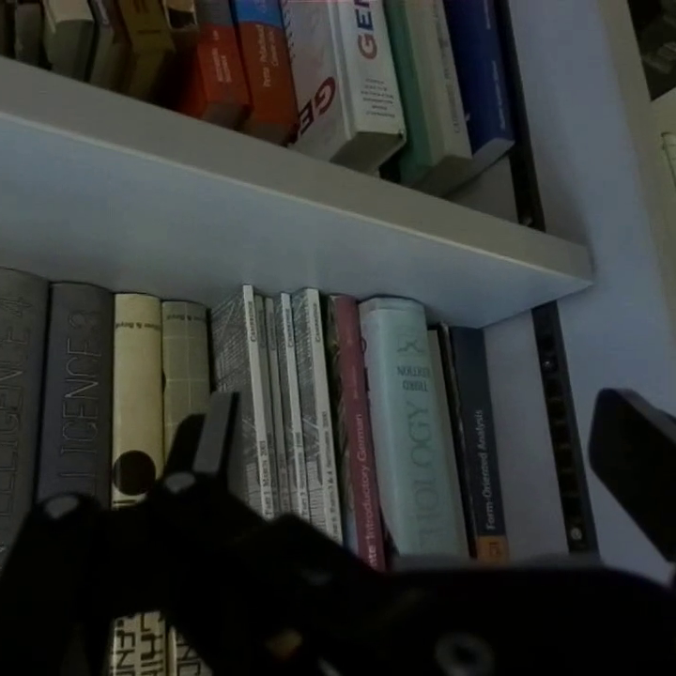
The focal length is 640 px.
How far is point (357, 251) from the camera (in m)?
0.323
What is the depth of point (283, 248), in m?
0.320
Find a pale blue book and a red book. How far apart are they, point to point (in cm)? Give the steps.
Pale blue book: pixel (421, 508), depth ≈ 34.8 cm
Red book: pixel (212, 101), depth ≈ 44.3 cm
Difference across the image ≈ 28.4 cm
Depth difference = 44.3 − 34.8 = 9.5 cm
Straight-line distance = √(difference across the image² + depth difference²) = √(28.4² + 9.5²) = 29.9 cm
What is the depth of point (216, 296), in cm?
37.9
